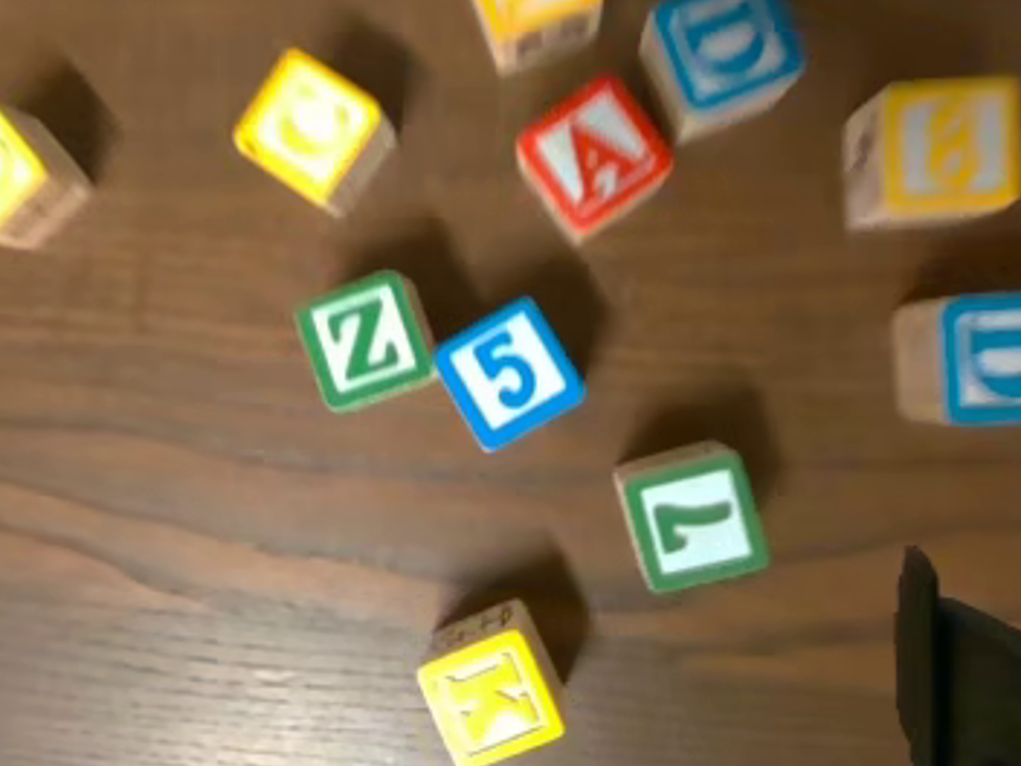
What's the block at (x=491, y=677)'s width? No need to be exact. Reply in plain English.
Roughly 0.03 meters.
What's the as-the-crow-flies distance from the red-edged cube at (x=593, y=152) to the yellow cube at (x=935, y=134)? No need to be exact. Reply in plain English.
It comes to 0.08 meters.
Would you say the red-edged cube at (x=593, y=152) is wider than 0.01 meters? Answer yes or no.
yes
